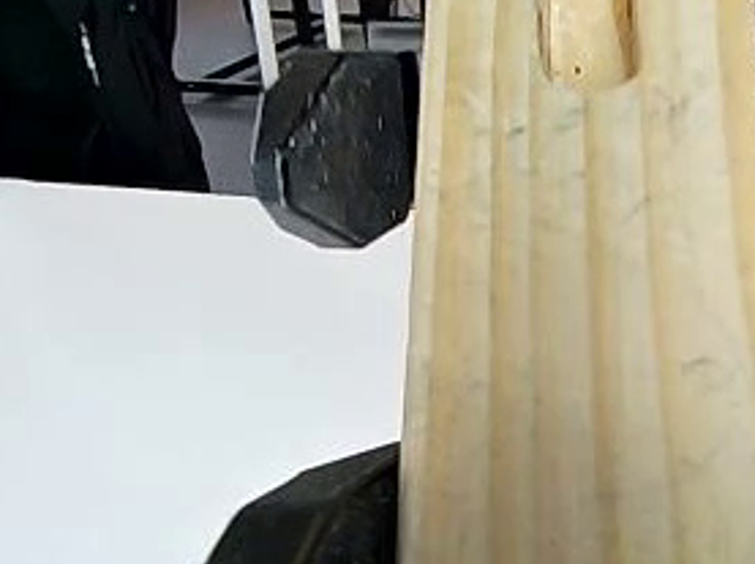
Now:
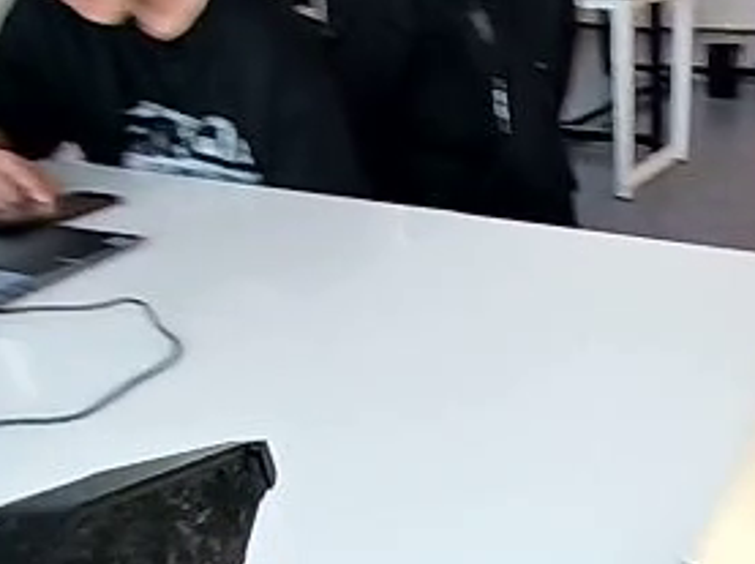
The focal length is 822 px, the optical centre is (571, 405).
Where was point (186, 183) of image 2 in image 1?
out of view
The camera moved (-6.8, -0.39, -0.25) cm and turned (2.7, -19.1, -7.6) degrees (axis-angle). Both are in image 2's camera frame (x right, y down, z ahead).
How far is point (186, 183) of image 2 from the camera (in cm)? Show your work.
In image 1: out of view, so can't triangulate
Estimated depth ≈ 98.5 cm
